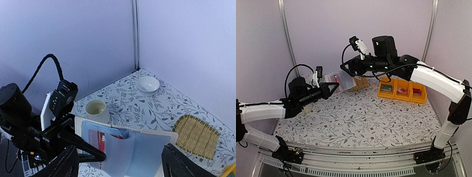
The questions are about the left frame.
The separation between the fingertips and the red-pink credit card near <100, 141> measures 8.7 cm.
